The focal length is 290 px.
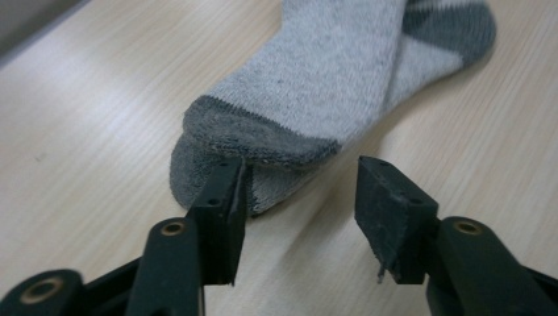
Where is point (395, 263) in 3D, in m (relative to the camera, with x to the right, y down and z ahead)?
(0.031, 0.028, 0.076)

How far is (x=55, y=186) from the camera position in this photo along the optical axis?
20.0 cm

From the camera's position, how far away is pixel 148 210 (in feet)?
0.56

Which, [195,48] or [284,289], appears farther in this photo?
[195,48]

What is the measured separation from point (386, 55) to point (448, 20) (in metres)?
0.06

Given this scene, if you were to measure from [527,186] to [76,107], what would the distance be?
31.2 cm

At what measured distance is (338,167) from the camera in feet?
0.50

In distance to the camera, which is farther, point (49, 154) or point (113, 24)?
point (113, 24)

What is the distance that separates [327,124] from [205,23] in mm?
187

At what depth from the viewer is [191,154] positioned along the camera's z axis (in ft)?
0.50

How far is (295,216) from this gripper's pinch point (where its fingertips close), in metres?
0.04

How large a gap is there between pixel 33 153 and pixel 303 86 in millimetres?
223

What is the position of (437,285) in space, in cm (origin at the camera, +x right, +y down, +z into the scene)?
(3.7, 3.0, 6.6)

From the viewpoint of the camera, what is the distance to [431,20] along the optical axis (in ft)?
0.57

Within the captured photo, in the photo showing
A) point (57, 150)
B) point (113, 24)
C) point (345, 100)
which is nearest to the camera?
point (345, 100)

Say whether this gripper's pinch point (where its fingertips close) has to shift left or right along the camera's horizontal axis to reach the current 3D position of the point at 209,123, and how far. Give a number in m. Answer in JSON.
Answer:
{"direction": "left", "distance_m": 0.043}

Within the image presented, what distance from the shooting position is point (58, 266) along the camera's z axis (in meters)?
0.16

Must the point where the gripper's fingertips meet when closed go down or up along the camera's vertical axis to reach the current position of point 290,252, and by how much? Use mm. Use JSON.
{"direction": "down", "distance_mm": 37}

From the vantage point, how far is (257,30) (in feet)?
0.77

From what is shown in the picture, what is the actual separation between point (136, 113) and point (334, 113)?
0.16 meters

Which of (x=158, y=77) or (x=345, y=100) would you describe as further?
(x=158, y=77)

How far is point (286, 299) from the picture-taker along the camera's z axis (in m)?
0.12

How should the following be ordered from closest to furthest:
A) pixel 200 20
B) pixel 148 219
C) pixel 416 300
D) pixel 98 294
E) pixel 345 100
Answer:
pixel 98 294
pixel 416 300
pixel 345 100
pixel 148 219
pixel 200 20

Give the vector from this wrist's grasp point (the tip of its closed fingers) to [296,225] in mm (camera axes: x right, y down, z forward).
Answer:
(-1, 26, 27)

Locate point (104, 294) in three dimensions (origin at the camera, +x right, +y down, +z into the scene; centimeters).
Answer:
(-3.8, 3.0, 6.2)

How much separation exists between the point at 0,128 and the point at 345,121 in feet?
1.02

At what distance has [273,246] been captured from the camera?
0.14m
